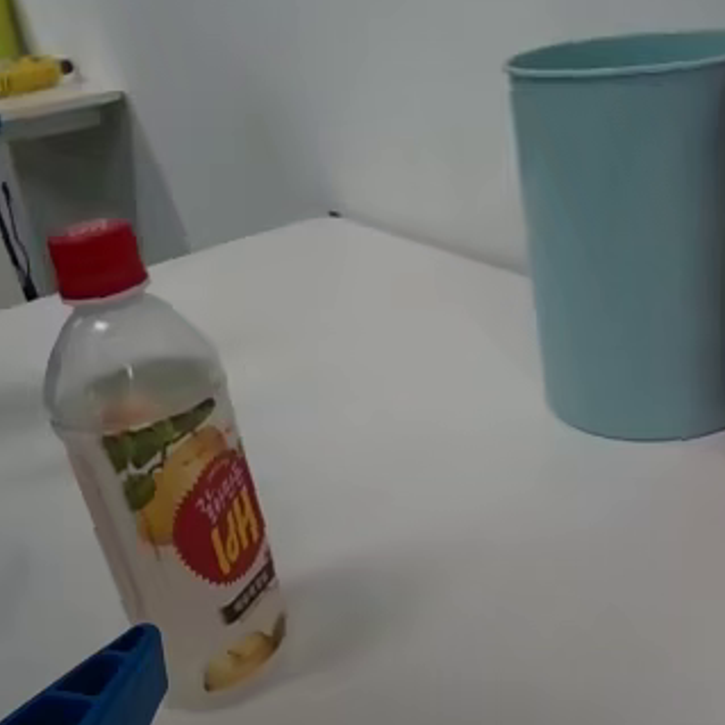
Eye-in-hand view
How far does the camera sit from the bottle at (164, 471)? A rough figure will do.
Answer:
It's about 13 inches away.
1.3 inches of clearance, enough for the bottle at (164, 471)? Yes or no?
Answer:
no
